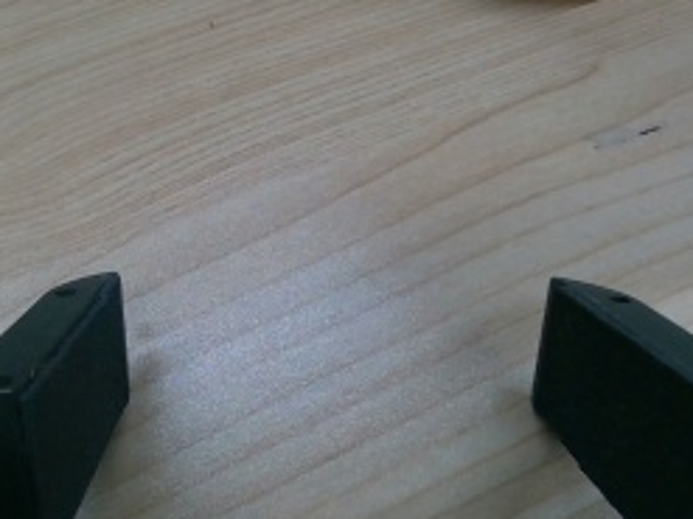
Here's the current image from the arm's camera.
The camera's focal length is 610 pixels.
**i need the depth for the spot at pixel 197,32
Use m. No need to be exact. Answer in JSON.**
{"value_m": 0.15}

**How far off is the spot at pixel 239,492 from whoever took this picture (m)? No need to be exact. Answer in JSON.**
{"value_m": 0.10}

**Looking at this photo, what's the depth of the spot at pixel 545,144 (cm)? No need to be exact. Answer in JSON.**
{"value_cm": 14}

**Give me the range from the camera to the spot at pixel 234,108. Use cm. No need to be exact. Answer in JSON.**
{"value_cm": 14}

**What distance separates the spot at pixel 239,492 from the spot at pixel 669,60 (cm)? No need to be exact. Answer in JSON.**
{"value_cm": 14}

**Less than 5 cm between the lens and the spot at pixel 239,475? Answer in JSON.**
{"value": false}

